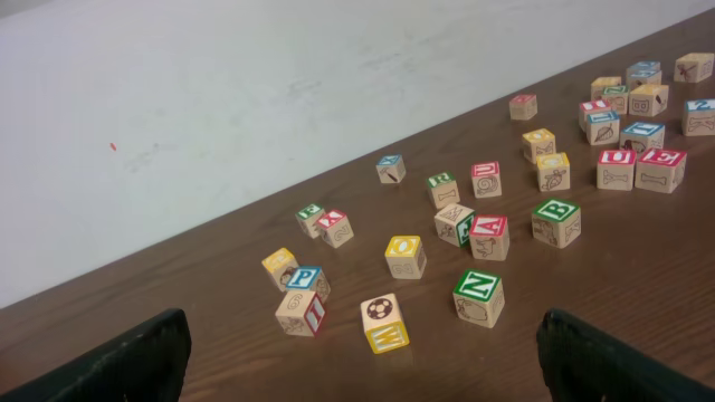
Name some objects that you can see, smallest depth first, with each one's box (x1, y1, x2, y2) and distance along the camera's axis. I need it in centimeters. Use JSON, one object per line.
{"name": "wooden alphabet block", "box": [452, 270, 505, 328], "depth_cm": 27.2}
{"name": "wooden alphabet block", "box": [360, 294, 410, 354], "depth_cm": 28.2}
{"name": "wooden alphabet block", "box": [532, 199, 582, 249], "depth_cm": 31.1}
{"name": "wooden alphabet block", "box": [275, 290, 325, 337], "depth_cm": 31.5}
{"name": "wooden alphabet block", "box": [469, 216, 509, 261], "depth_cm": 32.3}
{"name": "wooden alphabet block", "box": [635, 149, 687, 193], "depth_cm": 33.4}
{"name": "wooden alphabet block", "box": [385, 236, 427, 279], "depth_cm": 33.7}
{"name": "wooden alphabet block", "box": [435, 203, 475, 247], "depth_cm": 35.4}
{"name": "wooden alphabet block", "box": [597, 150, 637, 191], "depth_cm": 35.4}
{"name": "wooden alphabet block", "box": [537, 153, 570, 192], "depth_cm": 38.1}
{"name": "wooden alphabet block", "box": [263, 248, 298, 291], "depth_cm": 38.5}
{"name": "wooden alphabet block", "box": [471, 162, 502, 199], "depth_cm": 41.0}
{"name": "wooden alphabet block", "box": [427, 172, 460, 209], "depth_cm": 42.1}
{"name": "wooden alphabet block", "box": [317, 210, 354, 248], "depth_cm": 42.4}
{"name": "wooden alphabet block", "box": [523, 128, 556, 163], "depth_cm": 43.6}
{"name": "wooden alphabet block", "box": [629, 84, 669, 117], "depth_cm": 45.0}
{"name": "wooden alphabet block", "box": [376, 155, 407, 184], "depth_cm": 51.3}
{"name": "wooden alphabet block", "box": [509, 95, 537, 121], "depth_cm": 55.4}

